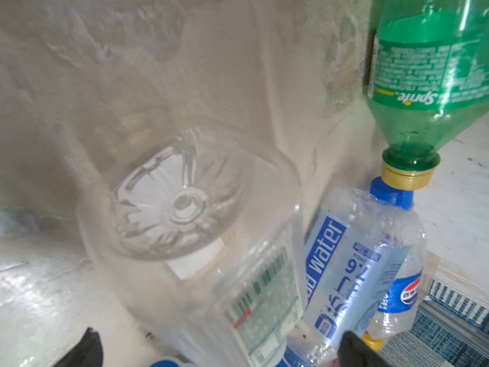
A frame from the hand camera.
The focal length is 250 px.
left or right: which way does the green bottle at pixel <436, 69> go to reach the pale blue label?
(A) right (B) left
(B) left

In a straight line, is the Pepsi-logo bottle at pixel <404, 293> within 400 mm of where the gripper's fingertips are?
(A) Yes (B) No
(A) Yes

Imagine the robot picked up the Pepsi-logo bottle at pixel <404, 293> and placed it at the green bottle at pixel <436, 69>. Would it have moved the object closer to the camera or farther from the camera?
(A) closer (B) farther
(A) closer

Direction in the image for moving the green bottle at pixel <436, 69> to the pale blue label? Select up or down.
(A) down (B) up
(A) down

